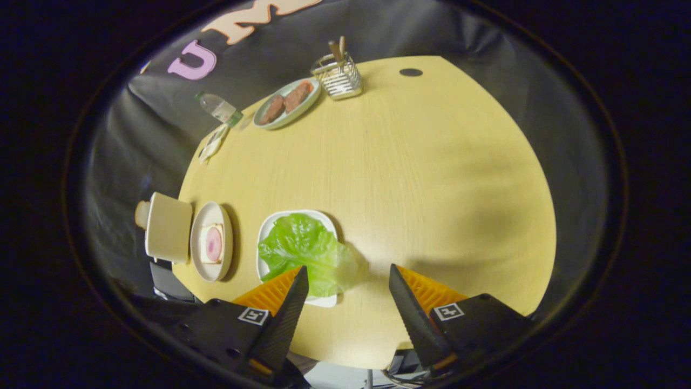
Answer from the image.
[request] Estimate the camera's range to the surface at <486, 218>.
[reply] 17.5 cm
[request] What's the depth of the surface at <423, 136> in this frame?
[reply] 24.1 cm
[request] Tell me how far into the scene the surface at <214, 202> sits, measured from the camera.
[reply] 31.7 cm
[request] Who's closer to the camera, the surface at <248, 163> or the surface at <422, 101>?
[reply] the surface at <422, 101>
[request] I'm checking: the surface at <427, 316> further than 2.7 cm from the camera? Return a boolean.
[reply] true
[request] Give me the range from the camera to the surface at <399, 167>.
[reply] 23.8 cm
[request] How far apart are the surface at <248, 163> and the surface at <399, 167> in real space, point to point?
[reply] 34.2 cm
